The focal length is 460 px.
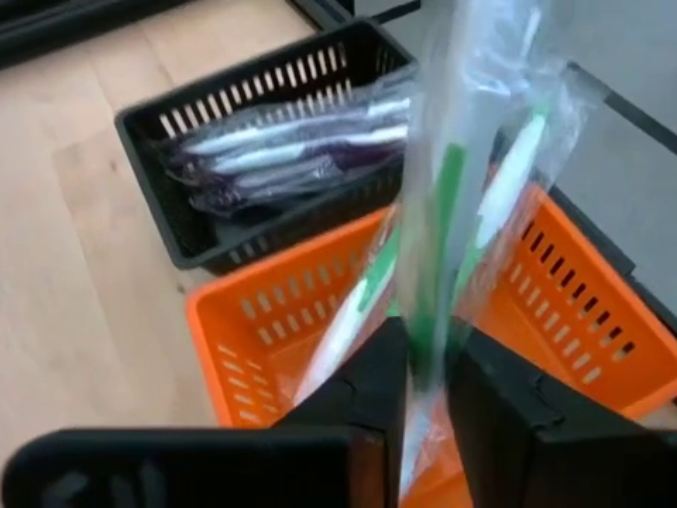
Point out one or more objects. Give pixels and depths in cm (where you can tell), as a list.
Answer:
- orange bin (601,332): 17.3 cm
- wrapped green toothbrush (444,199)

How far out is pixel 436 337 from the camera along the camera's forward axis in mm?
91

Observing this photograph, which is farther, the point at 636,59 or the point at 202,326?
the point at 636,59

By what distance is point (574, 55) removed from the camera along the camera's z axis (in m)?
1.58

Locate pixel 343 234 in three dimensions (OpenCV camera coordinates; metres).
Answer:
(0.002, -0.008, 0.184)

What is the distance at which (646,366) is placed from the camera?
15.3cm

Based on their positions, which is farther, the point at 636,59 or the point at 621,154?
the point at 636,59

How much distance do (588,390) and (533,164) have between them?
9.8 centimetres

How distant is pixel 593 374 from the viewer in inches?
7.16

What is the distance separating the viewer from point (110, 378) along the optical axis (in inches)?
8.92

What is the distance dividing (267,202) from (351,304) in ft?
0.32

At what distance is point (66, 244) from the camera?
27.2cm

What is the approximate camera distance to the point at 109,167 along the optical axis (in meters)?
0.30

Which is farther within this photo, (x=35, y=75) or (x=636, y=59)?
(x=636, y=59)

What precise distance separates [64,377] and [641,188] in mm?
1457

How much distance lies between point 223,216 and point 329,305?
88 mm

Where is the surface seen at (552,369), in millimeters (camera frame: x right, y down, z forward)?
(97, 52, 199)

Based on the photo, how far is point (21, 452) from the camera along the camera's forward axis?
3.7 centimetres
